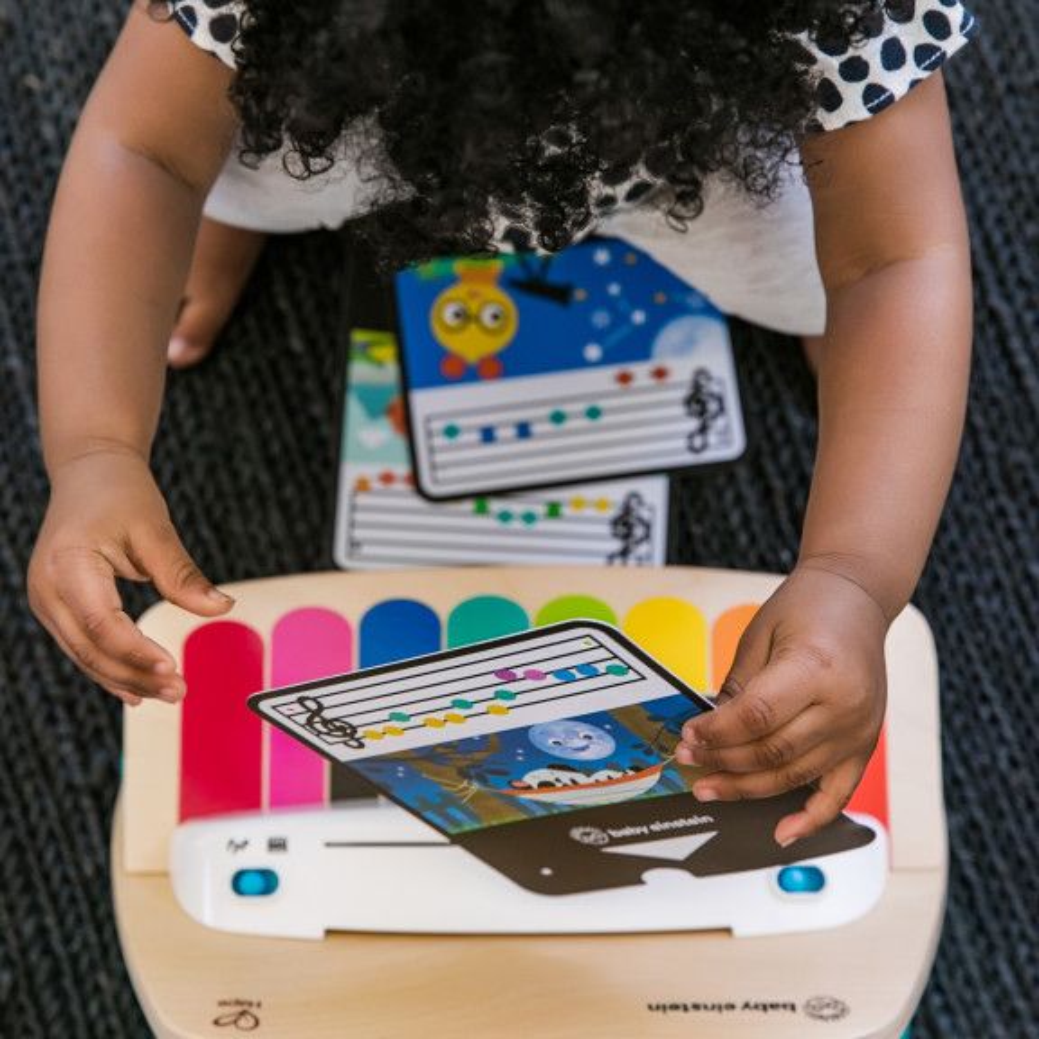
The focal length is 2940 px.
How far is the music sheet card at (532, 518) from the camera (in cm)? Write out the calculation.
Edge pixels: (337, 480), (669, 480)
True size ≈ 12.9 cm
Apparent size = 669 − 337 = 332 px
Distance from the camera = focal length × true size / apparent size = 2940 × 12.9 / 332 = 114.2 cm
